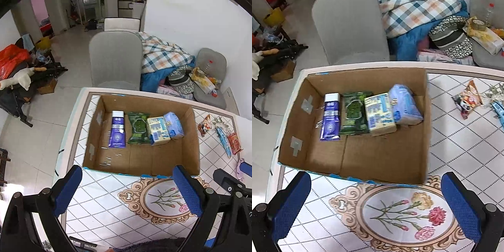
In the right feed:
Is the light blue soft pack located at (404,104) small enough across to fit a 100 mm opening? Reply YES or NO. YES.
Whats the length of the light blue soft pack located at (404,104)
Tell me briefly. 105 mm.
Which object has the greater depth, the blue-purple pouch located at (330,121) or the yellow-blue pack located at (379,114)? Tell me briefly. The blue-purple pouch is further.
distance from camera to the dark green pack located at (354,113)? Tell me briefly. The camera is 408 mm from the dark green pack located at (354,113).
